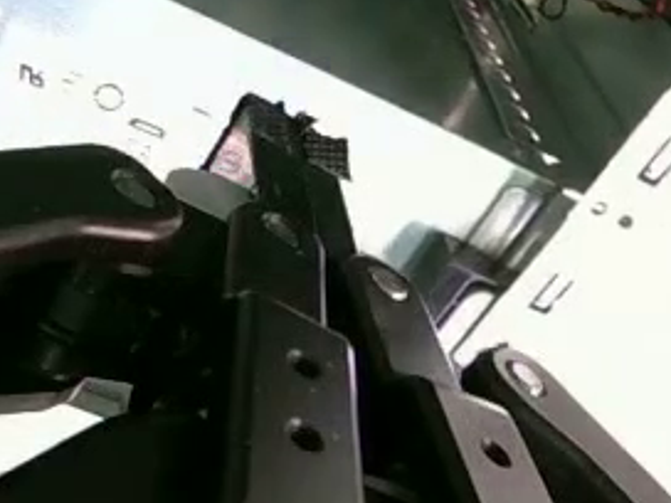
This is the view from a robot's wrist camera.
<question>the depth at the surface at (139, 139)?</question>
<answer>about 0.213 m</answer>
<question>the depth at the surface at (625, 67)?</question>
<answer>about 0.247 m</answer>
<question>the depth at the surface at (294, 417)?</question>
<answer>about 0.084 m</answer>
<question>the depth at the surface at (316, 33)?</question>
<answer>about 0.224 m</answer>
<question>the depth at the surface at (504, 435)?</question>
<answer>about 0.100 m</answer>
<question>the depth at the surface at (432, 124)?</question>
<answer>about 0.215 m</answer>
